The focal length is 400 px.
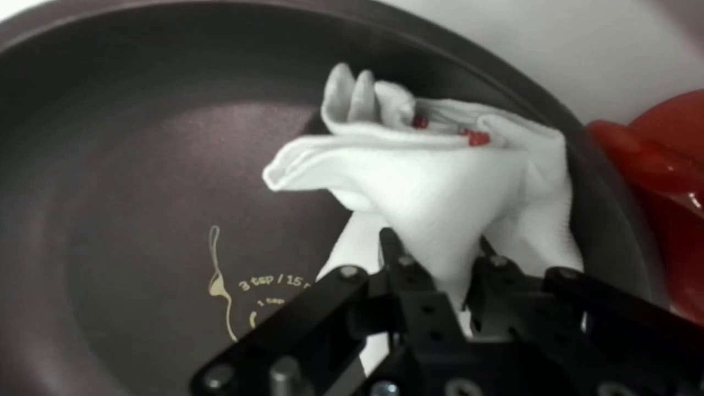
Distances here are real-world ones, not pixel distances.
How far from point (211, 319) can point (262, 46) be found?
0.489ft

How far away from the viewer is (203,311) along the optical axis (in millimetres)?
218

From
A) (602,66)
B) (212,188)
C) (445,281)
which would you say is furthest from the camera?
(212,188)

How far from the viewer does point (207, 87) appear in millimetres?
166

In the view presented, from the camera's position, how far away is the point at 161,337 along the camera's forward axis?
0.746 ft

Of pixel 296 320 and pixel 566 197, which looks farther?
pixel 566 197

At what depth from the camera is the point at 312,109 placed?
0.560ft

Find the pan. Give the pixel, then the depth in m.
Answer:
(154,181), 0.188 m

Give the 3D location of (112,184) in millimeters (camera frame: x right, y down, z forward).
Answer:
(-112, -6, 189)

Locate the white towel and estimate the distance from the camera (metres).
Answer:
(439,187), 0.136 metres

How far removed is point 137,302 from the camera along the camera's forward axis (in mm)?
218

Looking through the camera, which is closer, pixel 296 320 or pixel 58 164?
pixel 296 320

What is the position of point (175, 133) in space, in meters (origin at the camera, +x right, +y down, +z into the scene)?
(-0.078, -0.028, 0.177)

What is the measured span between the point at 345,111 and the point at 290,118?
3.1cm

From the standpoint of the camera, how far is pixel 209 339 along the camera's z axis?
226mm

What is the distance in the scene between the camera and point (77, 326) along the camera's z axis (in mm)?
224

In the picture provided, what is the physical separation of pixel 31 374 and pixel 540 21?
304mm

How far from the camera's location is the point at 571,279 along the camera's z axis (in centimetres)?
12.0

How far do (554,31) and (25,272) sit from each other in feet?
0.876
